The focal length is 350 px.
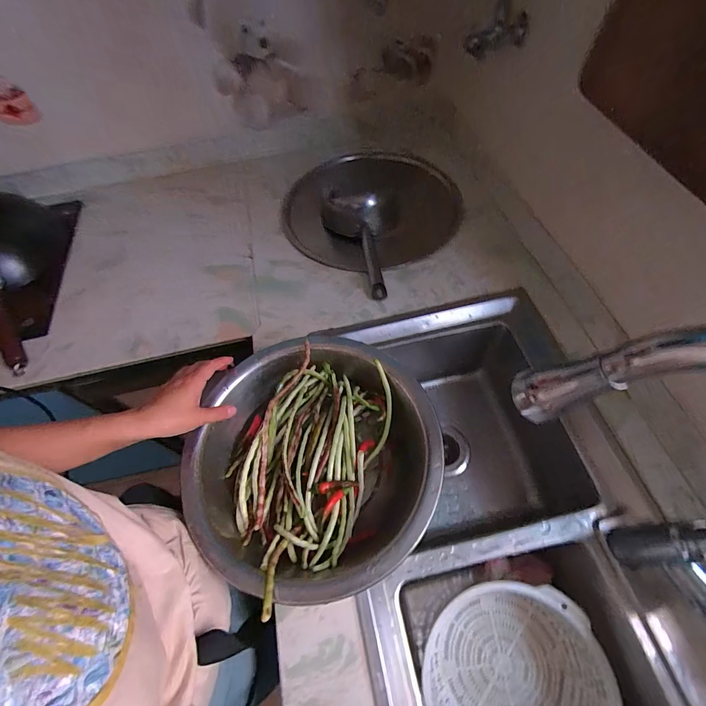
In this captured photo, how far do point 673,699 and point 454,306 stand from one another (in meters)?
0.60

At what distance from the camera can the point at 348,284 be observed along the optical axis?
705 mm

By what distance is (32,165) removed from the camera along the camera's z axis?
84.0 cm

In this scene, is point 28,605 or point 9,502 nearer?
point 28,605

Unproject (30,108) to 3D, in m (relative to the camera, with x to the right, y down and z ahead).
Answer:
(-0.689, -0.523, 0.754)

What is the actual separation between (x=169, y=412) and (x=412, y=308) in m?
0.45

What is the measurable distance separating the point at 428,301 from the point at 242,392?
0.38 m

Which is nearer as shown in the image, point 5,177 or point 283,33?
point 283,33

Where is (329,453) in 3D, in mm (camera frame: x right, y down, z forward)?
(-32, 138, 485)

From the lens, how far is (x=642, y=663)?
46.0cm

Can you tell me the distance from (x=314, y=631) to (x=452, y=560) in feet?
0.65

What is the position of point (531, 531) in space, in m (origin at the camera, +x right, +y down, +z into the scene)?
(0.245, 0.245, 0.485)

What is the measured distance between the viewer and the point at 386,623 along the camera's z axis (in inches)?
17.52

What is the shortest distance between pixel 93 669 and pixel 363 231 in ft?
2.37

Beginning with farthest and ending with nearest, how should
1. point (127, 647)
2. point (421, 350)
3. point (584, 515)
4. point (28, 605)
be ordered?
point (421, 350)
point (584, 515)
point (127, 647)
point (28, 605)

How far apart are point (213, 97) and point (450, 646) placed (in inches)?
45.17

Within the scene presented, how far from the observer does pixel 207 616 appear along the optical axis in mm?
368

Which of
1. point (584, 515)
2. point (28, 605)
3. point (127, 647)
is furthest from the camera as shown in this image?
point (584, 515)

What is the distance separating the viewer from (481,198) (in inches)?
29.26

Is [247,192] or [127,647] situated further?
[247,192]

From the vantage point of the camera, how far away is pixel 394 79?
83.3 centimetres

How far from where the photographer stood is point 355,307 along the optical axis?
67.7 centimetres

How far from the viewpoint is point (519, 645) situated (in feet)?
1.78
